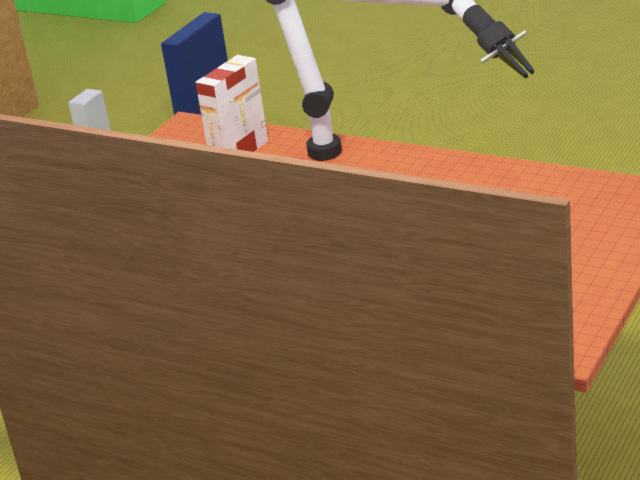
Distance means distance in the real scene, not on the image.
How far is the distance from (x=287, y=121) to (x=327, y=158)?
1.683 metres

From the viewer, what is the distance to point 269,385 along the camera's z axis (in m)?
2.673

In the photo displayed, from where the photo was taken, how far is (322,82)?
3182 millimetres

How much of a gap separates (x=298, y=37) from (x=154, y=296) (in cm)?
74.8

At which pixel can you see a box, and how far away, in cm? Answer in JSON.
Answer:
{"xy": [233, 105], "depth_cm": 322.3}

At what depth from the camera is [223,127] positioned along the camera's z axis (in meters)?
3.210

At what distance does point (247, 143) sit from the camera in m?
3.299

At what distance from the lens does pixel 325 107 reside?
3175mm

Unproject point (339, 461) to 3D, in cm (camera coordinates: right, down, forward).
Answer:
(3.8, 42.8, 268.9)

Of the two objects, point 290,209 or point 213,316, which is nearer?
point 290,209

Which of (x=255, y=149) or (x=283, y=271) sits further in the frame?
(x=255, y=149)

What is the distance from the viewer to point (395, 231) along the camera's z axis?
7.634ft

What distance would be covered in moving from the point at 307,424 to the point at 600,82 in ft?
8.493

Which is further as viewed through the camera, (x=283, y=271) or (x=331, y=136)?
(x=331, y=136)

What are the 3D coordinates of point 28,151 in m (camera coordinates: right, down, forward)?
(-0.556, -0.169, 2.658)

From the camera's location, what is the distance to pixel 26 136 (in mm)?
2639

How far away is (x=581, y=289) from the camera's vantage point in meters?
2.676

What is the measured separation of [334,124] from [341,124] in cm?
2.5
